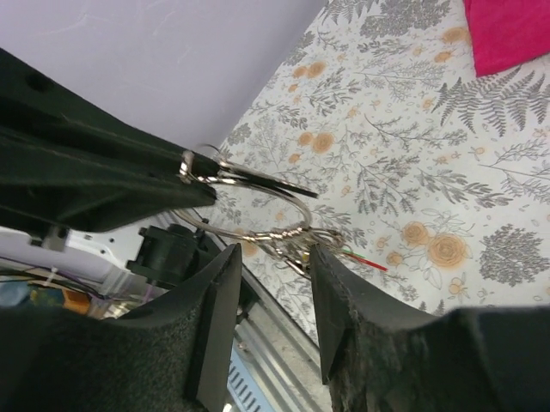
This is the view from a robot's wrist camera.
In terms of distance to the camera, between the surface at (125, 145) and the surface at (51, 21) the larger belongs to the surface at (51, 21).
Between the surface at (191, 191) and the surface at (155, 310), the object deeper in the scene is the surface at (191, 191).
Between the surface at (125, 145) and the surface at (51, 21), the distance is 563 millimetres.
The actual distance between the surface at (39, 53) and the surface at (191, 191) is close to 585 millimetres.
In this image, the depth of the surface at (39, 53) is roughly 545 millimetres.
The distance from the camera to the surface at (322, 79) is 614 millimetres.
The z-distance from the camera to the surface at (393, 121) is 482 millimetres.
